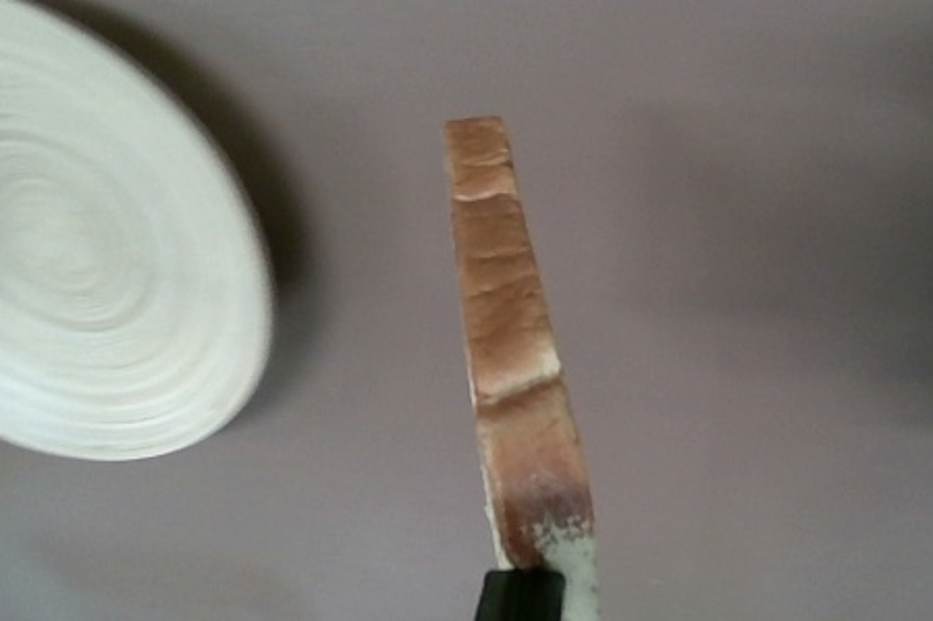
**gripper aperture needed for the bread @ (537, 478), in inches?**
0.7

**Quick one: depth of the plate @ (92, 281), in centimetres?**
49.9

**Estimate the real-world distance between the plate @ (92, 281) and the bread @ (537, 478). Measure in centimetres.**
46.1

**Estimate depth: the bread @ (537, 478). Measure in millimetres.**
151

